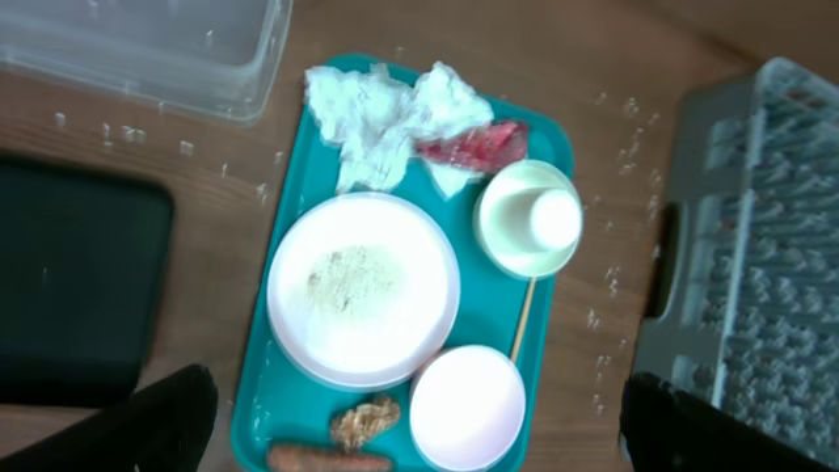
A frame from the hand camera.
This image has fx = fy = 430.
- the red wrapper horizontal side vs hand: Right
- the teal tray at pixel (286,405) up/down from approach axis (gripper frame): 9.8 inches down
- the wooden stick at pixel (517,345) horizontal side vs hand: Right
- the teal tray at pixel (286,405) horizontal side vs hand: Left
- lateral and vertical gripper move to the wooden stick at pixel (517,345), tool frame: 4.2 inches right, 9.6 inches down
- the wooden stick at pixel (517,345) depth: 18.7 inches
